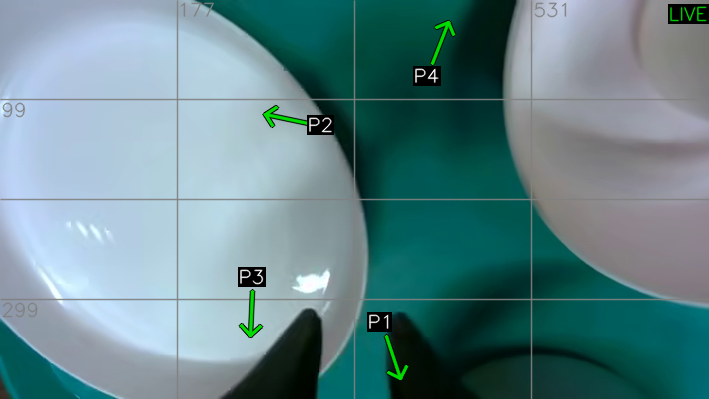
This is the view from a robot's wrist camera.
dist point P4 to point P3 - 16 cm.
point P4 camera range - 12 cm.
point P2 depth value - 14 cm.
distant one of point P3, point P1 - Point P3.
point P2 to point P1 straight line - 11 cm.
